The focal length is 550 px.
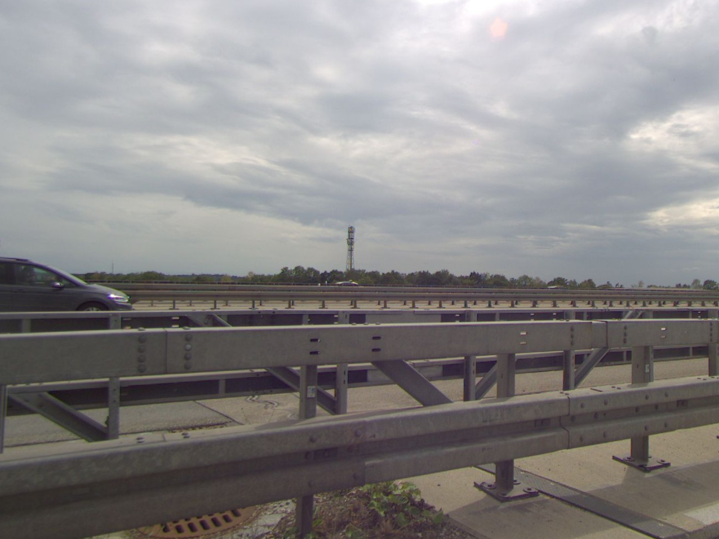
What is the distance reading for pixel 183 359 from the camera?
9410mm

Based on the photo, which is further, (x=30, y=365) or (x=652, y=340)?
(x=30, y=365)

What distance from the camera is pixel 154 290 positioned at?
19.5 metres

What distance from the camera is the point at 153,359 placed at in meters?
9.38

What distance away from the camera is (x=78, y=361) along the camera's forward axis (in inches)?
357

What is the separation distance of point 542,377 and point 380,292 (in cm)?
1478

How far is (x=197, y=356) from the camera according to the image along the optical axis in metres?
9.64

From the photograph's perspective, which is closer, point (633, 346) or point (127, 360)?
point (633, 346)

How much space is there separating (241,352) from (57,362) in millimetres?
2678

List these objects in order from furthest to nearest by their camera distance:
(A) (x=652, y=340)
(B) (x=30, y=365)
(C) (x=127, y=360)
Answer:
1. (C) (x=127, y=360)
2. (B) (x=30, y=365)
3. (A) (x=652, y=340)

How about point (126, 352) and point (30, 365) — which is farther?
point (126, 352)

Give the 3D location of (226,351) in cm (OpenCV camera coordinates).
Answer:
(-232, 140, 1026)

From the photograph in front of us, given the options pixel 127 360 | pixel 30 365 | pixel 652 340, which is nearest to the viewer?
pixel 652 340

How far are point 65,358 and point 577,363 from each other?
7.73m

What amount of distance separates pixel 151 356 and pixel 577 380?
689cm

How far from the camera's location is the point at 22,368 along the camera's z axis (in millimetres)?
8497

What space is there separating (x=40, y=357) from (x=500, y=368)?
7.29 m

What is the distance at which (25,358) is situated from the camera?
922cm

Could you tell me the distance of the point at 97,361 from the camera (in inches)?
356

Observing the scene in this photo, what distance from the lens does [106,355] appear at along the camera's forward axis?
381 inches

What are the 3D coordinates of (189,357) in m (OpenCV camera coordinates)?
(-2.77, 1.40, 9.67)

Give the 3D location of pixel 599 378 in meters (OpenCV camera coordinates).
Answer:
(3.61, 1.58, 7.97)

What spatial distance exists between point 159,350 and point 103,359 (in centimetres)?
105
